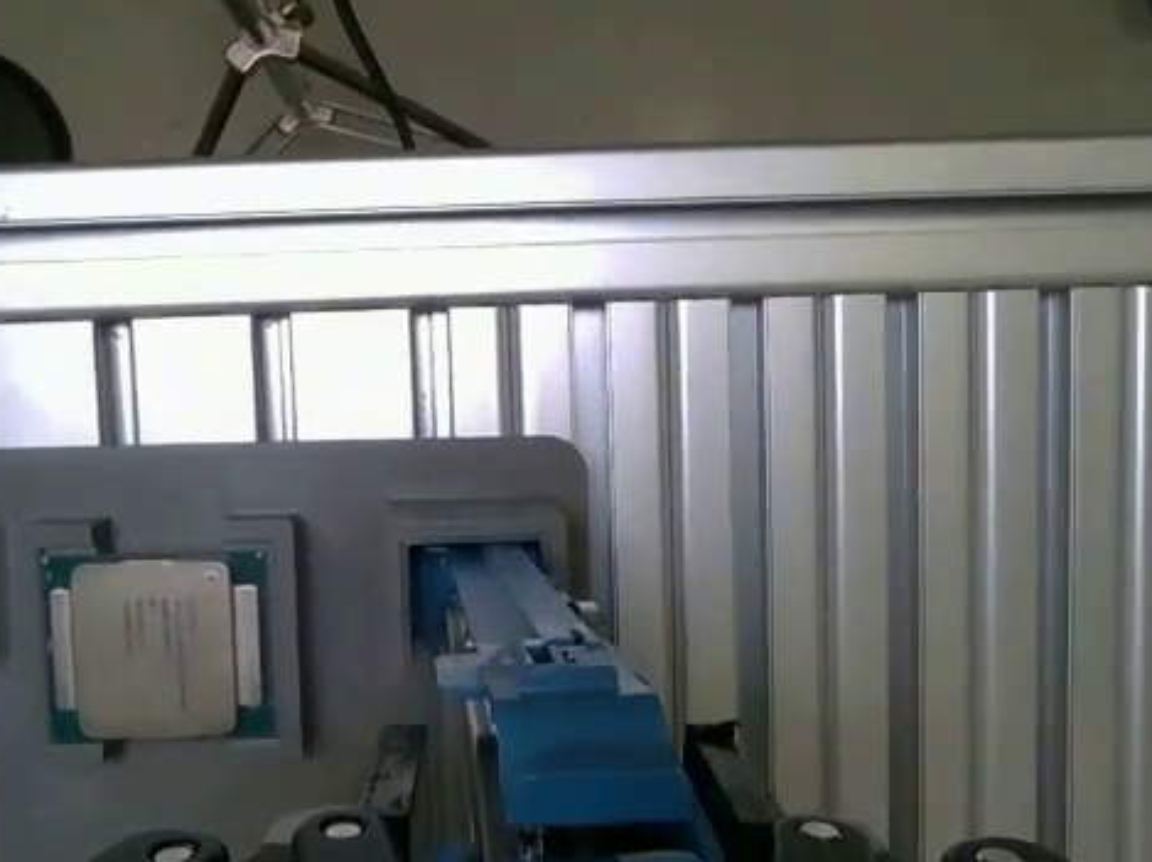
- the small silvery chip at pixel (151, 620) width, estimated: 3.7 cm
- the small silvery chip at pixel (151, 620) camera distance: 22.2 cm
